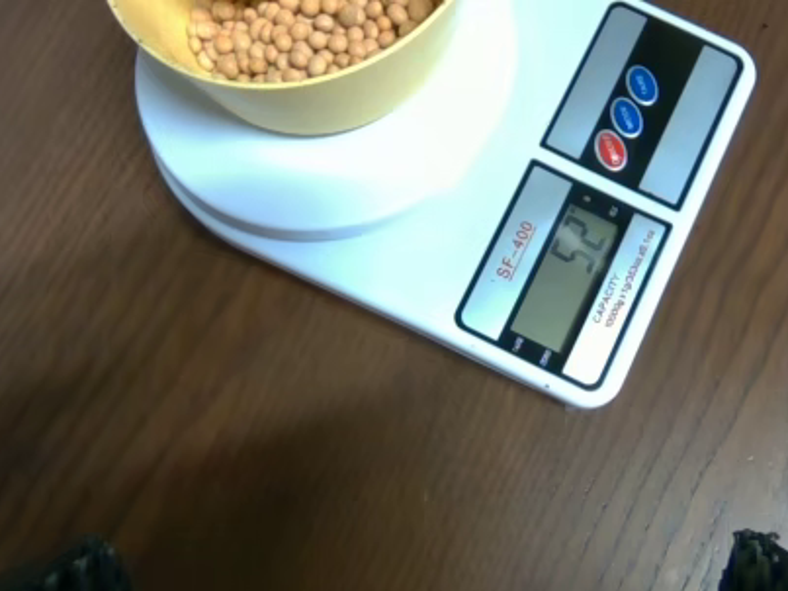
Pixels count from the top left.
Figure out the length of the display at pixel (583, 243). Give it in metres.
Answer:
0.050 metres
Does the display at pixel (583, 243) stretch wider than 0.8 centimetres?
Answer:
yep
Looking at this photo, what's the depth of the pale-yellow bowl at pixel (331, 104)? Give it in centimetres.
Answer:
19.0 centimetres
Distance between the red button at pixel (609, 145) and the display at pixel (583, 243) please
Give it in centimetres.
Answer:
3.9 centimetres
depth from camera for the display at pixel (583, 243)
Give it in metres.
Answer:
0.224 metres
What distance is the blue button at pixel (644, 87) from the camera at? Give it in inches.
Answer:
9.2 inches
